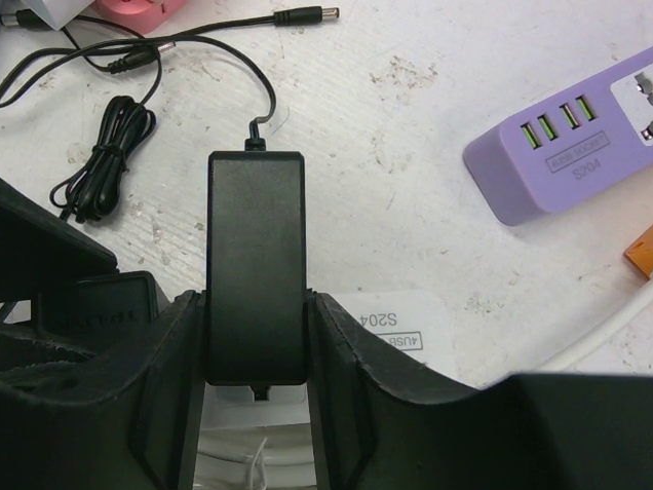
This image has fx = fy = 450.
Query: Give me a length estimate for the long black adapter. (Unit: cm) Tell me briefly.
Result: It measures roughly 7.0 cm.
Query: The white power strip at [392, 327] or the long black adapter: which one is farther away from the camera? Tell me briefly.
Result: Looks like the white power strip.
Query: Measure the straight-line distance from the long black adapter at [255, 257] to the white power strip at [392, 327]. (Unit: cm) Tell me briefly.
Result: About 8.0 cm apart.
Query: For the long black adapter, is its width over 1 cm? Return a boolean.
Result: True
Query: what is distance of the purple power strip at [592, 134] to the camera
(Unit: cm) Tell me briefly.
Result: I'd estimate 20.2 cm.
